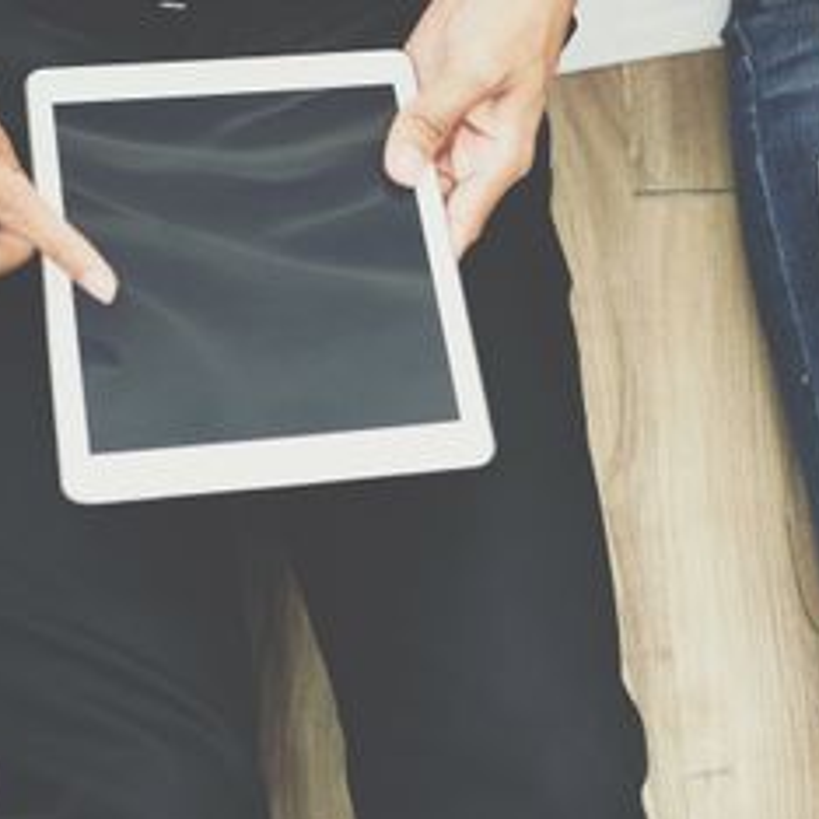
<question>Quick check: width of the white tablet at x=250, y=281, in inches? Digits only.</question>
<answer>7.4</answer>
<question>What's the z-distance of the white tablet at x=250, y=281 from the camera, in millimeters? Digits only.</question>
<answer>1206</answer>
